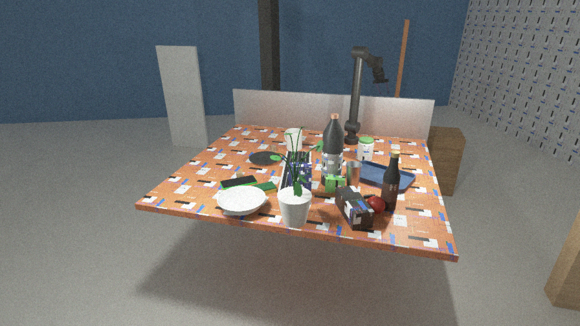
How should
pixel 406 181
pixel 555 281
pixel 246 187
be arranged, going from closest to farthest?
pixel 246 187 → pixel 406 181 → pixel 555 281

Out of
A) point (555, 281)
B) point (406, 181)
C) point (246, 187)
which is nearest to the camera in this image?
point (246, 187)

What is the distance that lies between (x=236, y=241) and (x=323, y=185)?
2.978 feet

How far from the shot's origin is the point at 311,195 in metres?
1.117

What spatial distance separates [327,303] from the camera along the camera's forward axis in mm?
1609

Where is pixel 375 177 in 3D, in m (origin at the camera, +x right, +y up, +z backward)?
(0.382, -0.065, -1.450)

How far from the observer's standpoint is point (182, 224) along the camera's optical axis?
2214 mm

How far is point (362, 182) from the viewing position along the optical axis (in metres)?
1.414

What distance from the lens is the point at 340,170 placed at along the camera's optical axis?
4.465ft

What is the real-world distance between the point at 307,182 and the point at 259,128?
3.072ft

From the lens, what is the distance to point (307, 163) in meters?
1.209

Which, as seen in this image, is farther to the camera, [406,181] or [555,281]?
[555,281]

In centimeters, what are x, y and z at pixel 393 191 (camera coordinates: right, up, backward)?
(37.6, -10.2, -117.4)

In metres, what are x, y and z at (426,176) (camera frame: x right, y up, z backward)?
(0.621, -0.060, -1.464)

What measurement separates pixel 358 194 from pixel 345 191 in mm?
50

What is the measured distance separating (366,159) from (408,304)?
75.0cm

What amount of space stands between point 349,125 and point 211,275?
1124mm

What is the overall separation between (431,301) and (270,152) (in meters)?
1.103

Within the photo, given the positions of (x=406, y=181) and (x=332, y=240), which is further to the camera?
(x=406, y=181)

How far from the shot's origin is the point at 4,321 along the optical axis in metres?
1.532

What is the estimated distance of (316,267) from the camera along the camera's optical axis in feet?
6.019

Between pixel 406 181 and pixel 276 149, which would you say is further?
pixel 276 149

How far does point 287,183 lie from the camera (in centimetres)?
137.9
